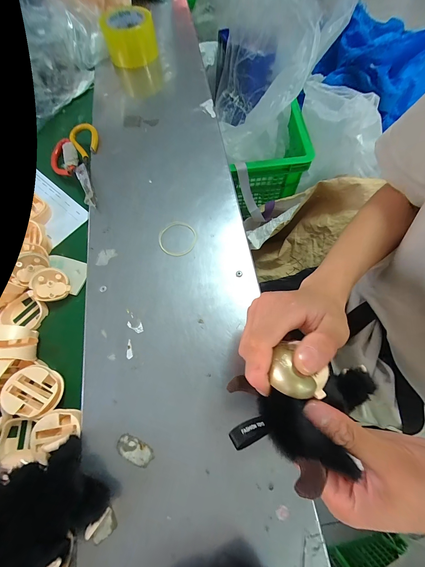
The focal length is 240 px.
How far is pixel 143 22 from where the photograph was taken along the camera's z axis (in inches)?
19.12

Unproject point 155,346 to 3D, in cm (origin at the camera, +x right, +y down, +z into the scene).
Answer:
(-7.2, 8.0, 29.9)

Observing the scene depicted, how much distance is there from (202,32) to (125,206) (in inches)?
37.85

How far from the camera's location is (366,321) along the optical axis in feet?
1.262

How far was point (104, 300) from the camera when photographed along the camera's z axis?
0.326 meters

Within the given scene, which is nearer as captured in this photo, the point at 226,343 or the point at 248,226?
the point at 226,343

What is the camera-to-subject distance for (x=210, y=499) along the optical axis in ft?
0.778

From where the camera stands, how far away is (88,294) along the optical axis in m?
0.331

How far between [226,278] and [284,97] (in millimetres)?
479

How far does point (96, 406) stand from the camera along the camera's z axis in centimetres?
27.8

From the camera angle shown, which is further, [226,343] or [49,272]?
[49,272]

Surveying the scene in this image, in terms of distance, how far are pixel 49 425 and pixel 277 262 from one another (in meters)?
0.629

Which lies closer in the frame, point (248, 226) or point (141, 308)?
point (141, 308)

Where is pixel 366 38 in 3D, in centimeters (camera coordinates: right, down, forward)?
(63.0, -99.8, 99.1)

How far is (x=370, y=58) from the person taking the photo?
34.81 inches

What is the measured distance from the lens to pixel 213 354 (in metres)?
0.293

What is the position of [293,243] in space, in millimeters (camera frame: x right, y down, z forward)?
(232, -112, 679)

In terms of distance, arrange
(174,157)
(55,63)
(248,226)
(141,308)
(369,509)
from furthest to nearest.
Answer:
(248,226) > (55,63) > (174,157) > (141,308) > (369,509)

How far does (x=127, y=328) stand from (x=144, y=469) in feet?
0.514

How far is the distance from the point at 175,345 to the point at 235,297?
0.101 meters

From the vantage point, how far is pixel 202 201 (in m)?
0.380

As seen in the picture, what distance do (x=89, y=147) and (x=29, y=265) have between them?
247mm

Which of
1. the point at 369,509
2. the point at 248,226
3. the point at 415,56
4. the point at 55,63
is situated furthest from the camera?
the point at 415,56
